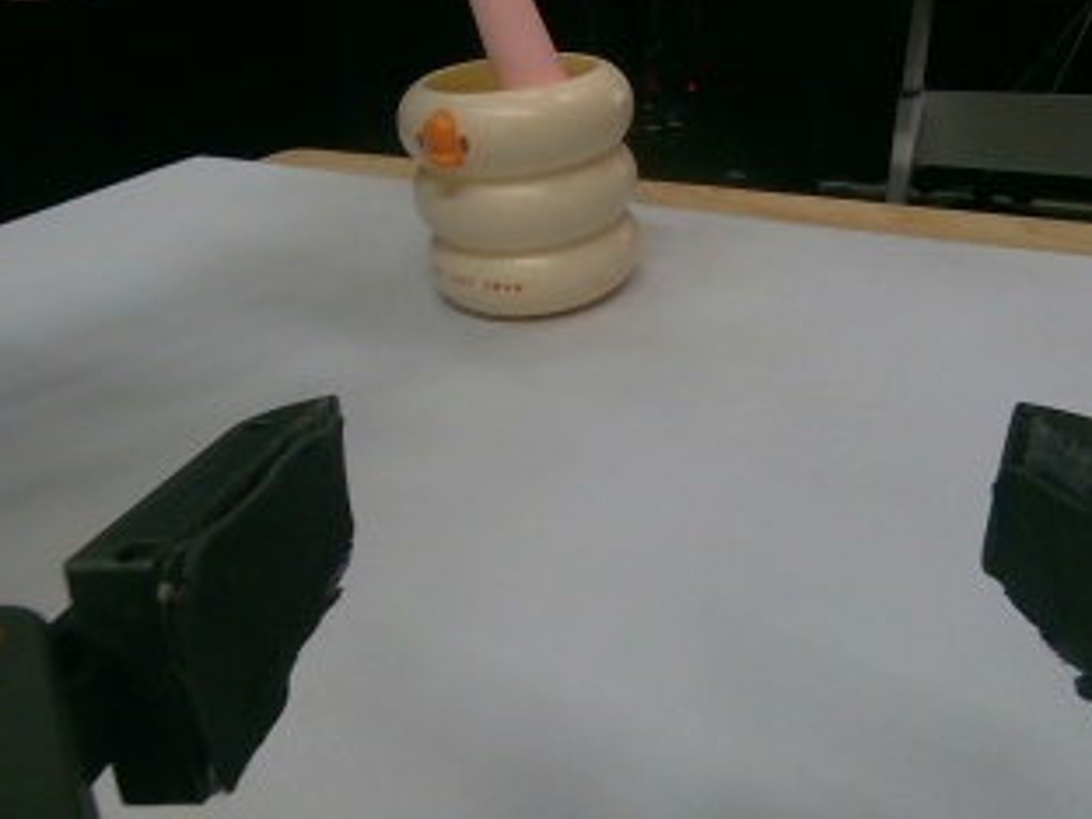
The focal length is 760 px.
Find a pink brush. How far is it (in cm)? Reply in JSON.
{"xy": [512, 26], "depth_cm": 32.0}
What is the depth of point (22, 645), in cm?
5.9
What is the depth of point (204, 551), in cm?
6.6
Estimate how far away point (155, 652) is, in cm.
6.3
